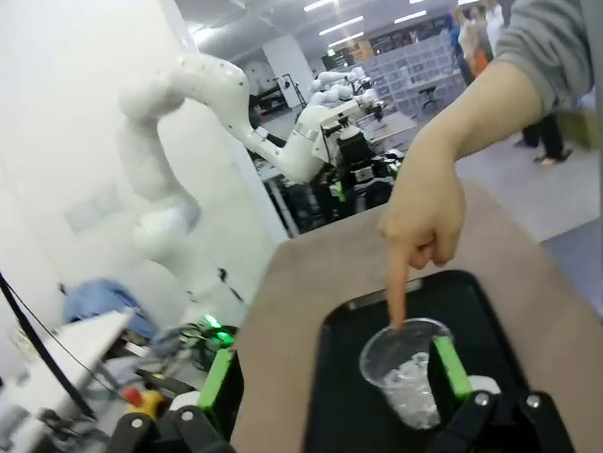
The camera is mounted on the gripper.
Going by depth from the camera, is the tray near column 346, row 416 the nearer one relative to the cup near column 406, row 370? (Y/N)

N

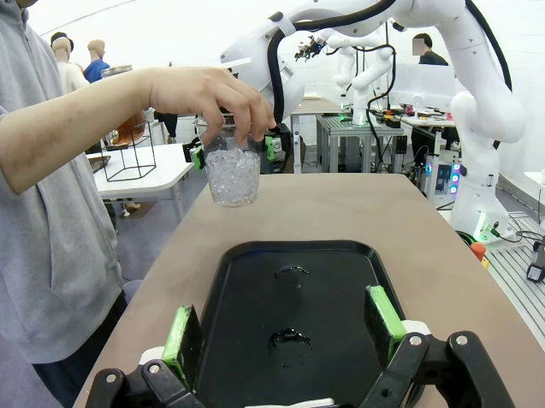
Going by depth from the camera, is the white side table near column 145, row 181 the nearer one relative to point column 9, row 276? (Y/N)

N

